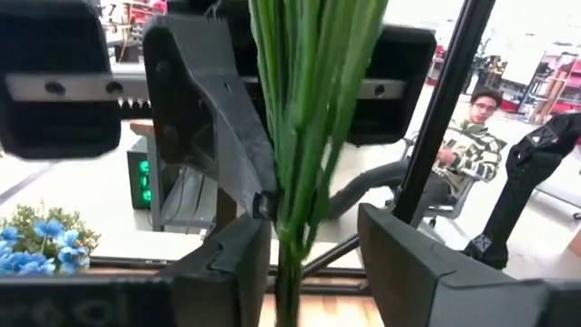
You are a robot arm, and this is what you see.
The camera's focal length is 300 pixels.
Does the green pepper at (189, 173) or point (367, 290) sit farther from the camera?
No green pepper in this image
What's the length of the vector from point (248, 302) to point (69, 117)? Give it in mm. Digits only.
114
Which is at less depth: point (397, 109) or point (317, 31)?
point (317, 31)
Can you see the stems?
Yes
